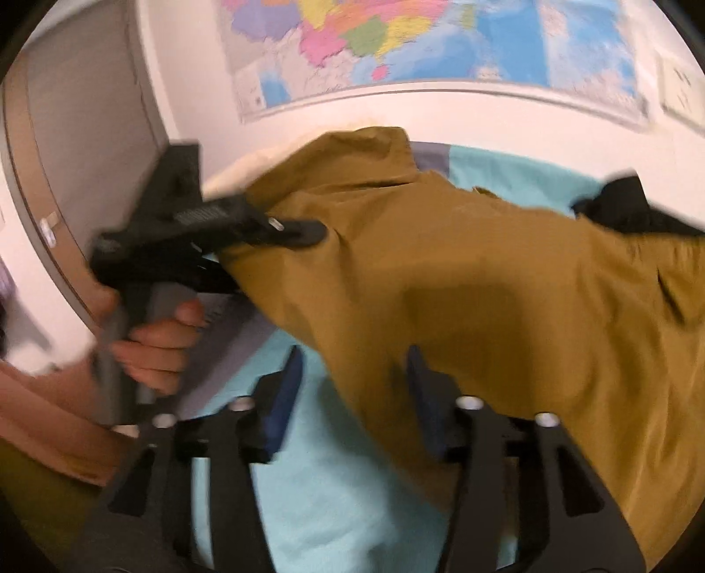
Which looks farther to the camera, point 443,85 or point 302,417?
point 443,85

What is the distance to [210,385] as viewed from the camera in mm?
212

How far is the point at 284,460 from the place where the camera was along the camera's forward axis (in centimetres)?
16.2

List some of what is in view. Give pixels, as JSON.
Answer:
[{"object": "map", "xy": [397, 44]}]

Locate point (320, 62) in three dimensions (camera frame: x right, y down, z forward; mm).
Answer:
(-65, -459, 397)

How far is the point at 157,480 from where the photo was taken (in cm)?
4.3

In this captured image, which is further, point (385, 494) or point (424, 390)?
point (385, 494)

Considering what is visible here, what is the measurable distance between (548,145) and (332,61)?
0.415 m

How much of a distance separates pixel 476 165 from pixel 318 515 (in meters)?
0.467

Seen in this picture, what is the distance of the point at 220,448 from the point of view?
0.058 metres

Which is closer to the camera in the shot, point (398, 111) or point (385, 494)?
point (385, 494)

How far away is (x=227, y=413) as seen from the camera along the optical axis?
7.2cm

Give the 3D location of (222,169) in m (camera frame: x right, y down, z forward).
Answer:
(-0.532, -0.498, 0.934)

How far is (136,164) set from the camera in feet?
3.154

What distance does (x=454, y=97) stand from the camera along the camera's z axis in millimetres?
317

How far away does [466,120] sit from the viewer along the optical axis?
1.092ft

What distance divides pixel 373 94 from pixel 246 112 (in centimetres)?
45.6

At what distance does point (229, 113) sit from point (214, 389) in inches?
34.03
